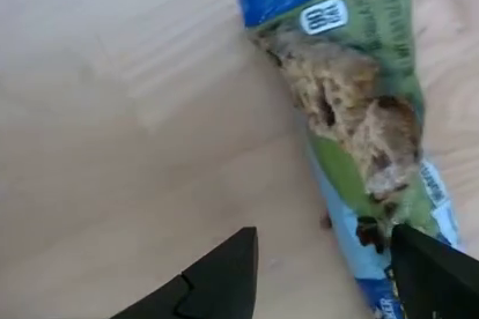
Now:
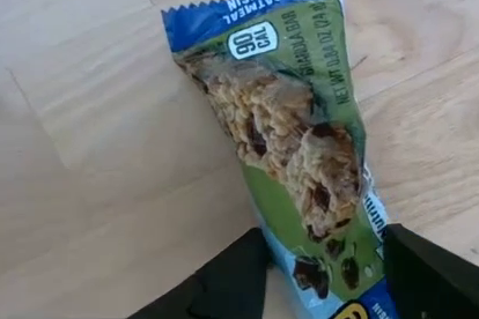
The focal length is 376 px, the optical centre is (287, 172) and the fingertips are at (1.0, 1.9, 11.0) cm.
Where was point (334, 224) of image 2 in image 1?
[393, 188]
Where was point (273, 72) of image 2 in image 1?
[343, 46]
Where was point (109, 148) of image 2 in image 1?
[185, 114]
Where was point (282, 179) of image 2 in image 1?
[349, 148]
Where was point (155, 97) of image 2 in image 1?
[226, 68]
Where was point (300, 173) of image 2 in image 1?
[365, 142]
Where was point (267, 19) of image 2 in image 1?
out of view
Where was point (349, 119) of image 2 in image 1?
[412, 91]
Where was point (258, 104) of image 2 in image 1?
[329, 78]
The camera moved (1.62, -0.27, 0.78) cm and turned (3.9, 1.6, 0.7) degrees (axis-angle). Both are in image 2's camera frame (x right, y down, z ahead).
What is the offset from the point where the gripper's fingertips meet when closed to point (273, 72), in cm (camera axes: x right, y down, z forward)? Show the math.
Same point in image 1: (343, 46)
Lens distortion: small
Without the rotation = (343, 46) rotated by (-3.9, -1.6, -0.7) degrees = (330, 74)
Parallax in x = 330 - 273 = 57 px
Pixels from centre = 330 - 287 = 43 px
Depth = (focal length × move right - pixels from centre × move ahead) / parallax = (376 × 1.62 - 43 × 0.78) / 57 = (609.12 - 33.54) / 57 = 575.58 / 57 = 10.1 cm
Right of the camera = (x - centre x) × depth / focal length = (273 - 287) × 10.1 / 376 = -0.4 cm
Down from the camera = (y - centre y) × depth / focal length = (72 - 172) × 10.1 / 376 = -2.7 cm
Offset = (right, down, depth) - fingertips = (-0.4, -2.7, 10.1) - (1.0, 1.9, 11.0) = (-1.4, -4.6, -0.9) cm
Is that point where the fingertips would close? no
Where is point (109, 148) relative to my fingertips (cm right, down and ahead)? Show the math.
Same point in image 1: (185, 114)
Lens distortion: small
Without the rotation = (185, 114) rotated by (-3.9, -1.6, -0.7) degrees = (174, 141)
Parallax in x = 174 - 109 = 65 px
Pixels from centre = 174 - 287 = -113 px
Depth = (focal length × move right - pixels from centre × move ahead) / parallax = (376 × 1.62 - (-113) × 0.78) / 65 = (609.12 - (-88.14)) / 65 = 697.26 / 65 = 10.7 cm
Right of the camera = (x - centre x) × depth / focal length = (109 - 287) × 10.7 / 376 = -5.1 cm
Down from the camera = (y - centre y) × depth / focal length = (148 - 172) × 10.7 / 376 = -0.7 cm
Offset = (right, down, depth) - fingertips = (-5.1, -0.7, 10.7) - (1.0, 1.9, 11.0) = (-6.1, -2.6, -0.3) cm
Is that point where the fingertips would close? no
